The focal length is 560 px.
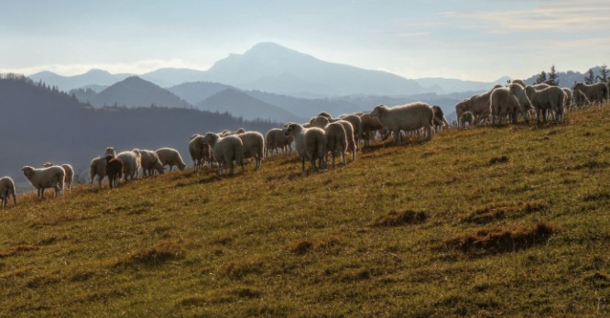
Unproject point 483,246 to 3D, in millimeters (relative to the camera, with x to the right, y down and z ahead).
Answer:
(4301, 2117, 13682)

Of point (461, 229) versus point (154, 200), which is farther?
point (154, 200)

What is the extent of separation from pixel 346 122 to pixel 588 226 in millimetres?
17607

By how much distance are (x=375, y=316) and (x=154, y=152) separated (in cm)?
3549

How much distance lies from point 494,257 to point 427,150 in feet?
53.0

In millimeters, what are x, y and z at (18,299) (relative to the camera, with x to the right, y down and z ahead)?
(-7665, 3745, 15308)

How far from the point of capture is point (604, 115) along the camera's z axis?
2991cm

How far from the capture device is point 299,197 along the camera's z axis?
22.3 meters

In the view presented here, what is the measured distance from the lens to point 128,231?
2144cm

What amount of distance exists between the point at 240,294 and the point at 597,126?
2049 cm

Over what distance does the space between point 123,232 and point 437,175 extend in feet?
40.3

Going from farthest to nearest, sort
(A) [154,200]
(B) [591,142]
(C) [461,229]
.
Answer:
(A) [154,200] → (B) [591,142] → (C) [461,229]

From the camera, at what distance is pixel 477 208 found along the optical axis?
16369 millimetres

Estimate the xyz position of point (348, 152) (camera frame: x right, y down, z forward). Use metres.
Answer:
(2.60, -0.39, 33.57)

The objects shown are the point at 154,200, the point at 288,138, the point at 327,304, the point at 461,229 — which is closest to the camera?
the point at 327,304

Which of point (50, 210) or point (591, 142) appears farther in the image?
point (50, 210)

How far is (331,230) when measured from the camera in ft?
56.8

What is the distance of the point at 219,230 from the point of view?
64.0ft

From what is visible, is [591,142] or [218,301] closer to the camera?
[218,301]

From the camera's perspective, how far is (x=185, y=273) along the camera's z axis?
15.6m

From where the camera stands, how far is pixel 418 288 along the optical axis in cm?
1204

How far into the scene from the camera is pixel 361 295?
40.3 feet

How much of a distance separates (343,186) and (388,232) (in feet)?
23.5
